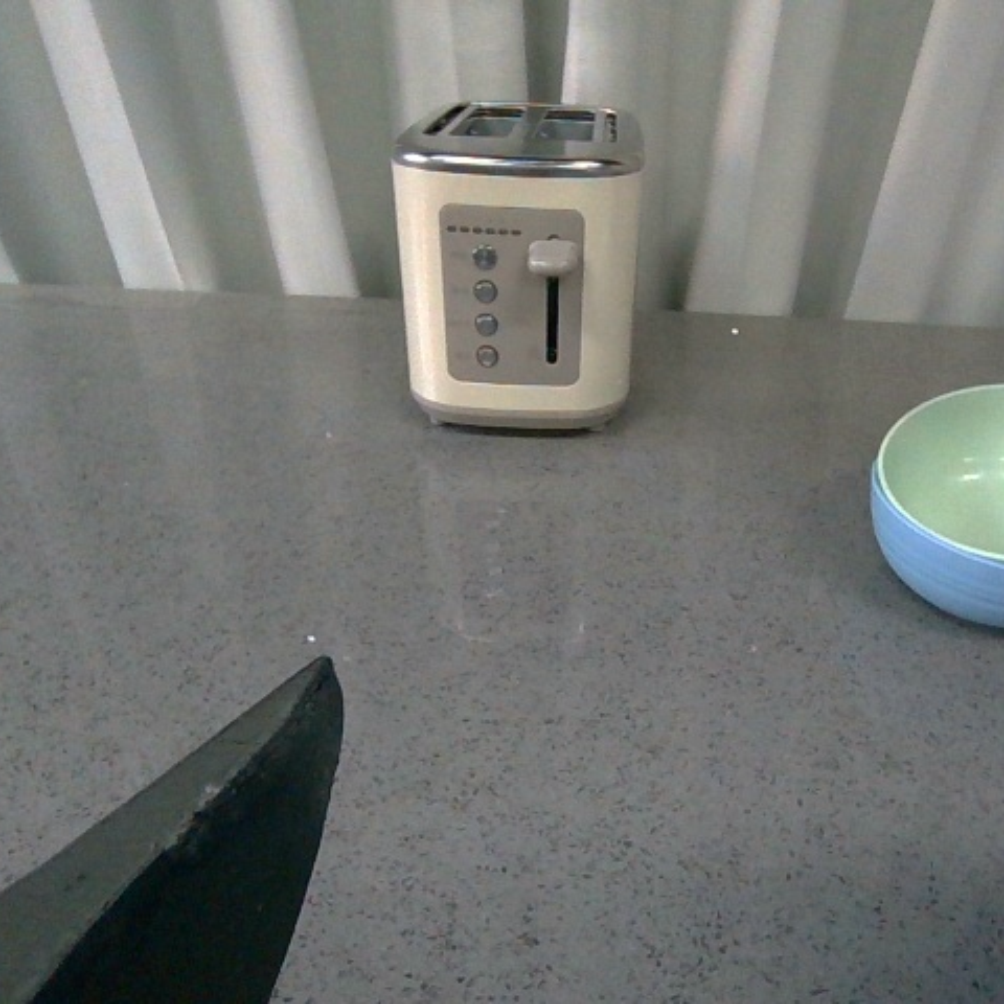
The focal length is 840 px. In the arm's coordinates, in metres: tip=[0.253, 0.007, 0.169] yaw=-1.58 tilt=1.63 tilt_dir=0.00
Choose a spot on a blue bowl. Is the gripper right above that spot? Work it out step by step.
Blue bowl: pixel (984, 590)
Going straight down, the gripper lands: below the image
Gap right in the image ~ 0.165 m
Gap up in the image ~ 0.236 m
Image right, in the arm's axes = (cos(yaw), sin(yaw)) = (cos(-1.58), sin(-1.58)) = (-0.009, -1.000)
Image up, in the arm's axes = (-sin(yaw), cos(yaw)) = (1.000, -0.009)
Move = gap right * image right + gap up * image up = 0.165 * (-0.009, -1.000) + 0.236 * (1.000, -0.009) = (0.235, -0.167) m
Goal = tip + move = (0.253, 0.007) + (0.235, -0.167) = (0.488, -0.160) m
Length of the move = sqrt(0.235**2 + (-0.167)**2) = 0.288 m
Lined up (within 0.02 m)? 0.288 >= 0.02, so no
